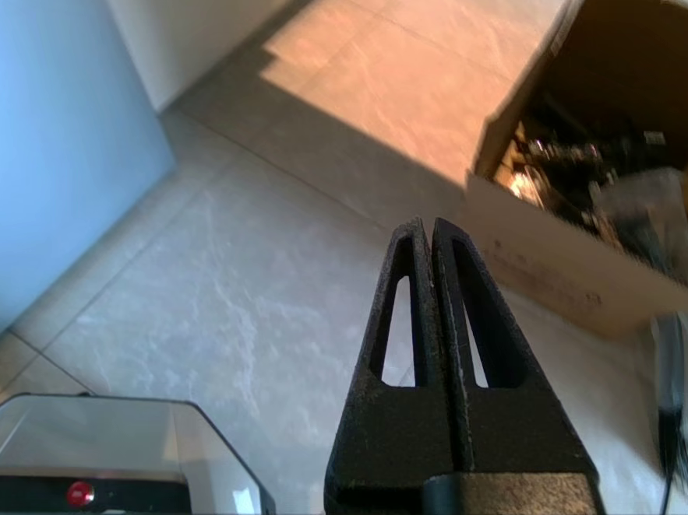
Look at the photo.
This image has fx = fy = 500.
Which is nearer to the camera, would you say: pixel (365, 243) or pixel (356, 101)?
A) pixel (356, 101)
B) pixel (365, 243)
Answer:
B
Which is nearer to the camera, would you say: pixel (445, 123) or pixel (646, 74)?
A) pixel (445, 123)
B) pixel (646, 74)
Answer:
B
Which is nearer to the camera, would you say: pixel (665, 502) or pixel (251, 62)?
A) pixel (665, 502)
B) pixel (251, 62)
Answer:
A
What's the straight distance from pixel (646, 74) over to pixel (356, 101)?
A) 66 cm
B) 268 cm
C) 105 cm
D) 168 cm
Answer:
A
